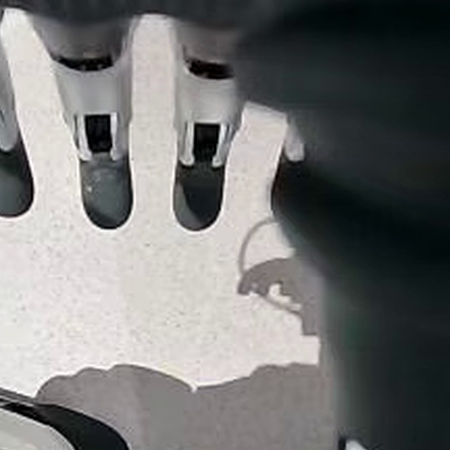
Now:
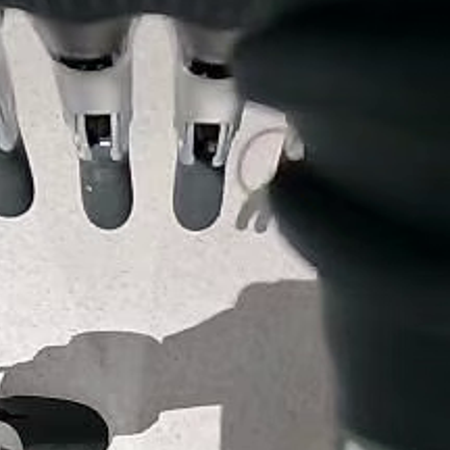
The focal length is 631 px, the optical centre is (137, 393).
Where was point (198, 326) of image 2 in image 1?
[238, 382]
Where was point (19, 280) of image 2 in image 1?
[82, 297]
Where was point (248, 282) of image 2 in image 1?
[295, 353]
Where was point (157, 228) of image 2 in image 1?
[222, 282]
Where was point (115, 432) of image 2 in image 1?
out of view
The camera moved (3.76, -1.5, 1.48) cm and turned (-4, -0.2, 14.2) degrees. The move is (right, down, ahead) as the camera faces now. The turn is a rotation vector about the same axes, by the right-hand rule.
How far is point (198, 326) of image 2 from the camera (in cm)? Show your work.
Match in image 1: (238, 382)
Lens distortion: small
With the camera's turn undone = (238, 382) rotated by (4, 0.2, -14.2) degrees = (229, 313)
Parallax in x = 229 − 198 = 31 px
Pixels from centre = 229 − 137 = 92 px
Depth = (focal length × move right − pixels from centre × move ahead) / parallax = (631 × 3.76 − 92 × 1.48) / 31 = (2372.56 − 136.16) / 31 = 2236.4 / 31 = 72.1 cm
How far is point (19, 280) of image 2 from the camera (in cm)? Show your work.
Match in image 1: (82, 297)
Lens distortion: small
With the camera's turn undone = (82, 297) rotated by (4, 0.2, -14.2) degrees = (56, 268)
Parallax in x = 56 − 19 = 37 px
Pixels from centre = 56 − 137 = -81 px
Depth = (focal length × move right − pixels from centre × move ahead) / parallax = (631 × 3.76 − (-81) × 1.48) / 37 = (2372.56 − (-119.88)) / 37 = 2492.44 / 37 = 67.4 cm
